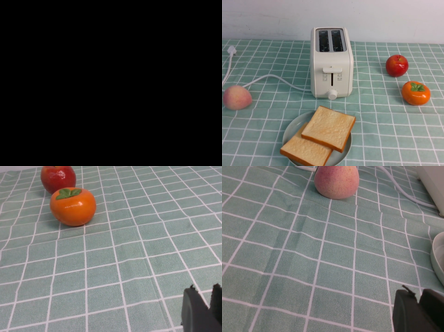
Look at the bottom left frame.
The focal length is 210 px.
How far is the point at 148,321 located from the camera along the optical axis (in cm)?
23.9

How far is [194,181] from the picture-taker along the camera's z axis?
48.7 cm

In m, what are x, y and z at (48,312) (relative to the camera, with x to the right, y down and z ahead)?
(-0.080, 0.082, 0.271)

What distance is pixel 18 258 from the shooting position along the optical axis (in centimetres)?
36.6

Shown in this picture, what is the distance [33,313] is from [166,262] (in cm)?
19.4

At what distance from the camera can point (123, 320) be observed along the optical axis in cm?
24.5

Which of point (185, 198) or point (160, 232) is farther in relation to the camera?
point (185, 198)

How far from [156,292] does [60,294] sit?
0.130m

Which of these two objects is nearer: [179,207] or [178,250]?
[178,250]

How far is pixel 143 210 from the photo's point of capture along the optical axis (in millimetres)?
424

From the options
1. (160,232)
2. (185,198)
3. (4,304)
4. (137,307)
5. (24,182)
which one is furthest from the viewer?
(24,182)

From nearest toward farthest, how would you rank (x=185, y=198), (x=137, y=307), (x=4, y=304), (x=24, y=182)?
(x=137, y=307)
(x=4, y=304)
(x=185, y=198)
(x=24, y=182)

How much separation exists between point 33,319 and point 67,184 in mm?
321

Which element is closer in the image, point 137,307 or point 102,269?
point 137,307

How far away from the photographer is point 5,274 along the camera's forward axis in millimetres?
340

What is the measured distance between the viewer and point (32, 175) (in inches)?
26.32

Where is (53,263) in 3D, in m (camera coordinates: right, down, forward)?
(-0.092, 0.023, 0.343)

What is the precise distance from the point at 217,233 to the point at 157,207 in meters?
0.132

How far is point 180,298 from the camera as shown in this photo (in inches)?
10.03

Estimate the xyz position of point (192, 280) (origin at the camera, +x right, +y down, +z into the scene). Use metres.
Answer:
(0.108, 0.041, 0.273)

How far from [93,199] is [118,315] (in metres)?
0.231

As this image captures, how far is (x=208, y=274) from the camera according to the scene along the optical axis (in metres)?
0.276

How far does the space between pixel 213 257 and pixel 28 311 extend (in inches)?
10.42
